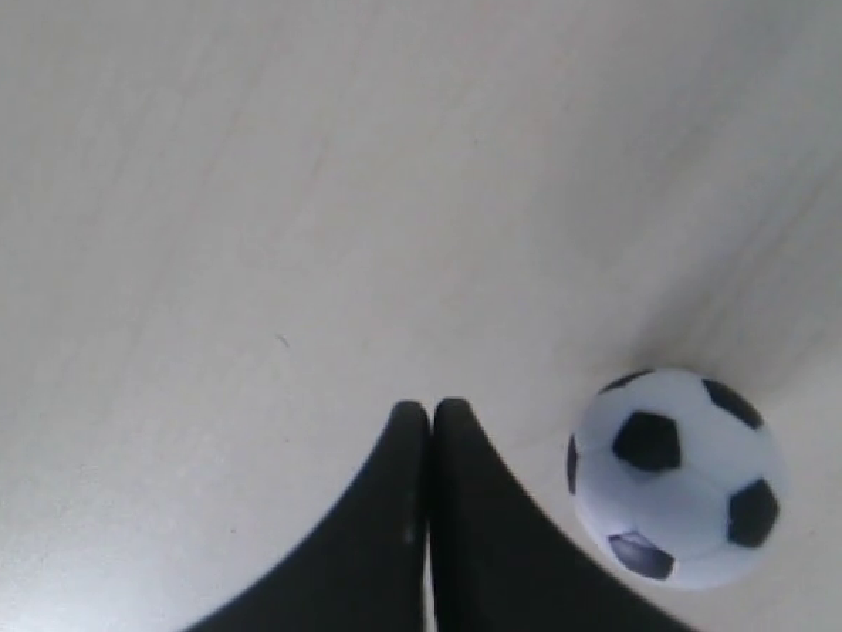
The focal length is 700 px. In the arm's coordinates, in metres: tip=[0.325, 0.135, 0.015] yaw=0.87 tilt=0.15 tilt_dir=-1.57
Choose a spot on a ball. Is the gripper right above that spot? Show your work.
Ball: pixel (676, 475)
Where the gripper would land: (446, 376)
Offset right in the image ≈ 0.038 m
Offset up in the image ≈ 0.008 m, ignoring height (the point only appears below the landing spot because of the viewpoint)
Image right, in the arm's axes = (cos(yaw), sin(yaw)) = (cos(0.87), sin(0.87)) = (0.645, 0.764)
Image up, in the arm's axes = (-sin(yaw), cos(yaw)) = (-0.764, 0.645)
Move = offset right × image right + offset up × image up = 0.038 × (0.645, 0.764) + 0.008 × (-0.764, 0.645) = (0.018, 0.034) m
New position = tip + move = (0.325, 0.135) + (0.018, 0.034) = (0.343, 0.169) m
Length of the move = √(0.018² + 0.034²) = 0.038 m
Lined up (within 0.02 m)? 0.038 ≥ 0.02, so no
